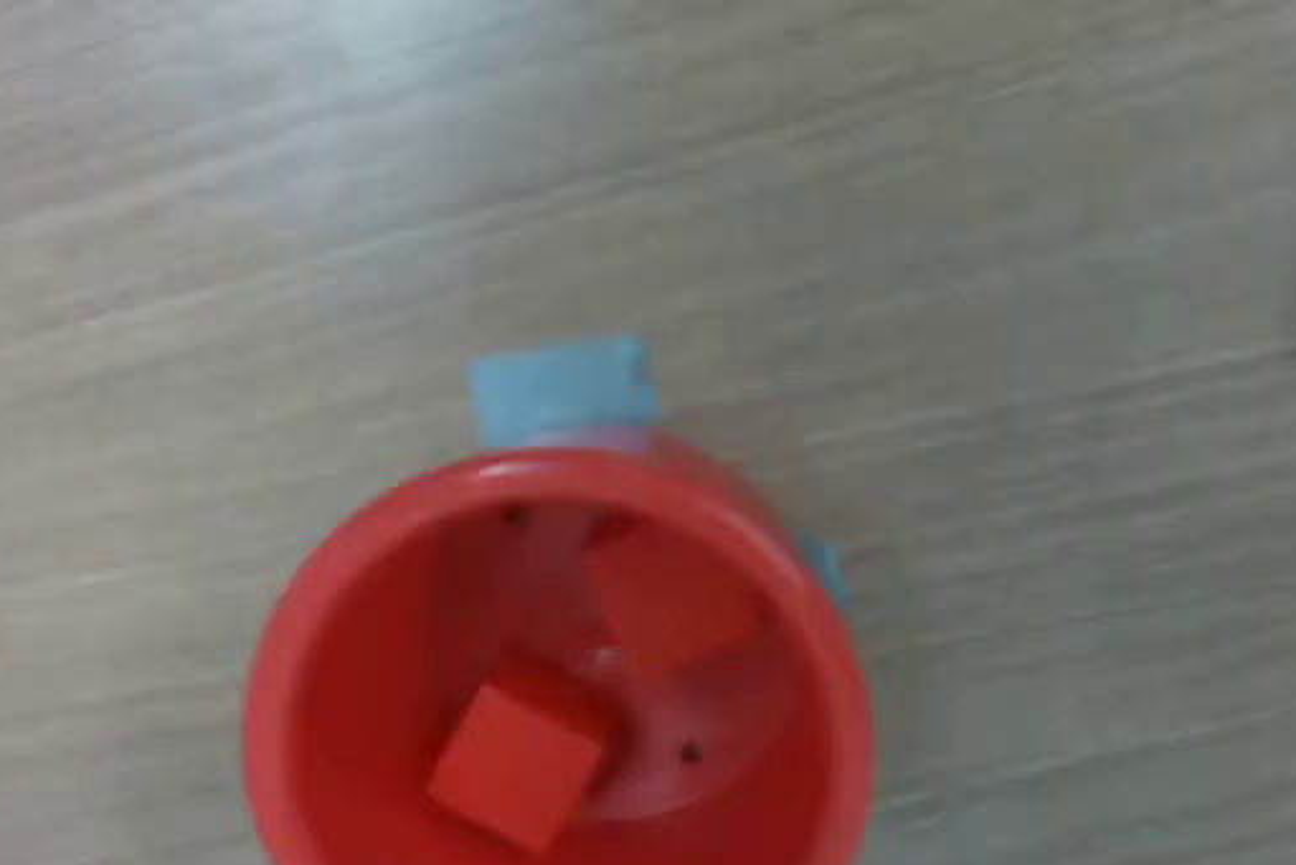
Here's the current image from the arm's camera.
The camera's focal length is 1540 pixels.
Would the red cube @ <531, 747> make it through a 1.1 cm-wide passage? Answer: No
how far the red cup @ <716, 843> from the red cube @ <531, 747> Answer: 3.9 cm
